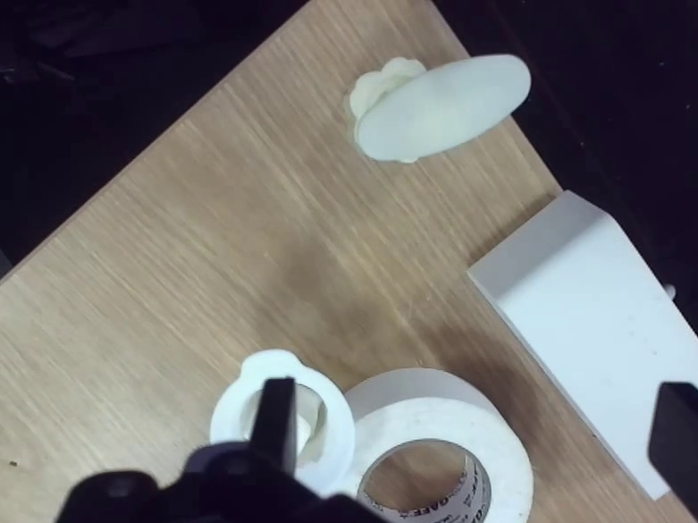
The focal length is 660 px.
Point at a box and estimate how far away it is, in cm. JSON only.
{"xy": [588, 322], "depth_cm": 35.8}
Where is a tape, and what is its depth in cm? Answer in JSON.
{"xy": [510, 482], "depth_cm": 39.5}
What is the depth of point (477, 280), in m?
0.386
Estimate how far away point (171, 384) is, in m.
0.411
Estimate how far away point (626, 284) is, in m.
0.353
